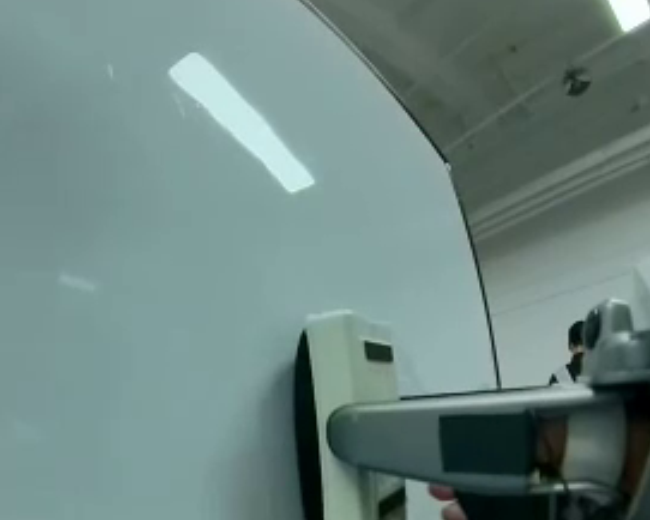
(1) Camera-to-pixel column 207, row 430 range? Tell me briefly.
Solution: Around 0.135 meters.
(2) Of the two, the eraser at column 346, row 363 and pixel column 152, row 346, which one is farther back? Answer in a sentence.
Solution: The eraser at column 346, row 363 is further away.
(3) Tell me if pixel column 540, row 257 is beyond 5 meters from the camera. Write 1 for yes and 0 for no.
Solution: 0
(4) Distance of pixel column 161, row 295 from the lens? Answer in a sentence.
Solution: The depth is 0.145 meters.
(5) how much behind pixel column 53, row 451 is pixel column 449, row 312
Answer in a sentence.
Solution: The gap is 0.402 meters.
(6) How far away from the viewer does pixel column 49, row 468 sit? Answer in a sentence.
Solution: Pixel column 49, row 468 sits about 0.077 meters away.
